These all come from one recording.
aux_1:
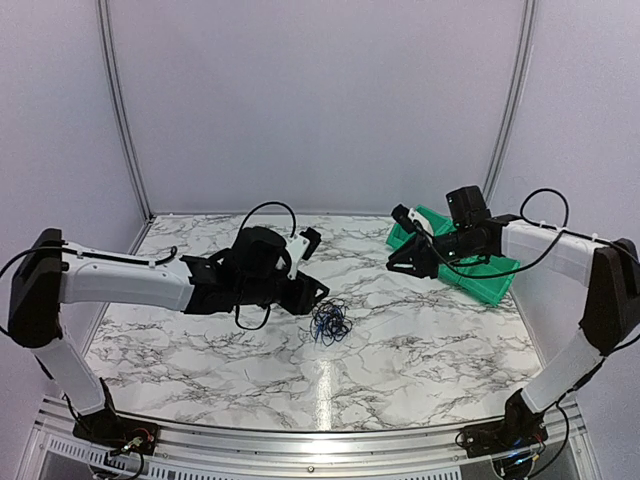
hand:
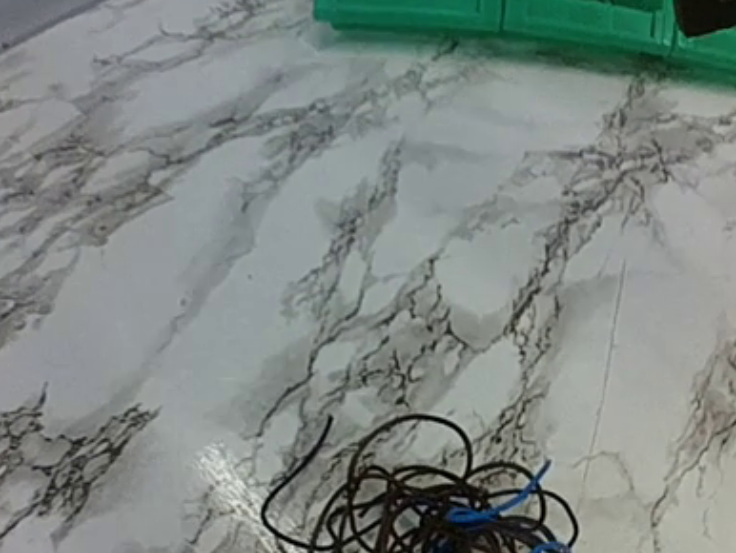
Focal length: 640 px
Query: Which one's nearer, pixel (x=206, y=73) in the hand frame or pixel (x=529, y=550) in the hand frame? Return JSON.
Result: {"estimate": "pixel (x=529, y=550) in the hand frame"}
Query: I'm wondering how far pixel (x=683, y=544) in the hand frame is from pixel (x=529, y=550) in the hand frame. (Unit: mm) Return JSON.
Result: {"estimate_mm": 72}
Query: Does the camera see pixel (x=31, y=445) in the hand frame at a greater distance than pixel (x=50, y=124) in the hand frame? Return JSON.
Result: {"estimate": false}
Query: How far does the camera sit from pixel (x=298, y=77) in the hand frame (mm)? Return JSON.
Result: {"estimate_mm": 392}
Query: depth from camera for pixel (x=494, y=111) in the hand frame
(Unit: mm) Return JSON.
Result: {"estimate_mm": 380}
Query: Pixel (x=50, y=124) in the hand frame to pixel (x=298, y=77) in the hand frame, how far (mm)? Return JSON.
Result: {"estimate_mm": 161}
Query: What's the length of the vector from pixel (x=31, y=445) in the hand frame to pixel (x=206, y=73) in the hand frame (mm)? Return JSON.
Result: {"estimate_mm": 249}
